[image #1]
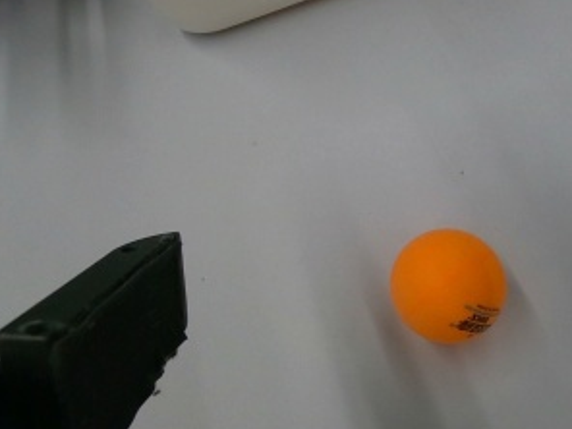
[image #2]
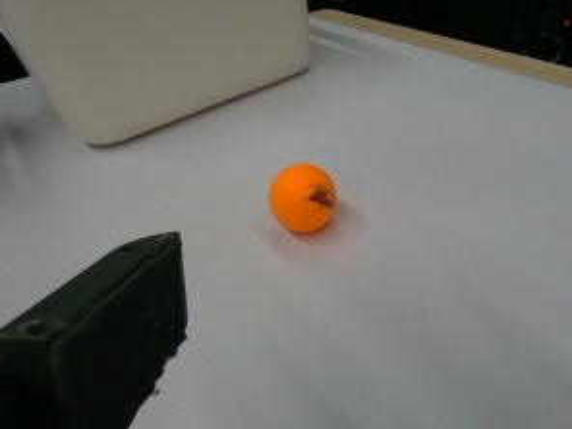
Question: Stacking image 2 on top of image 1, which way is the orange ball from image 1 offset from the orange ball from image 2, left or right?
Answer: right

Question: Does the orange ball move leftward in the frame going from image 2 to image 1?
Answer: no

